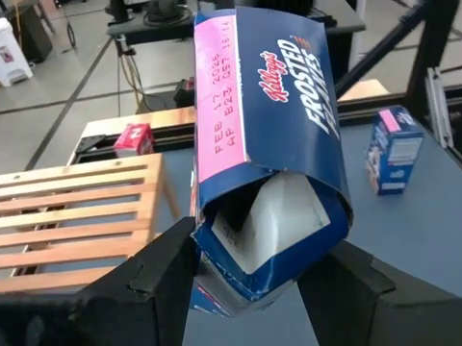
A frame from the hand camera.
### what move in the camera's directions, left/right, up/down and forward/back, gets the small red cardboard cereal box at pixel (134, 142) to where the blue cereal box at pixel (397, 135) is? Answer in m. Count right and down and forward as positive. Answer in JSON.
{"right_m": 0.384, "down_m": -0.002, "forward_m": -0.085}

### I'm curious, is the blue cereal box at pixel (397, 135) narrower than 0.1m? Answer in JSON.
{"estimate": true}

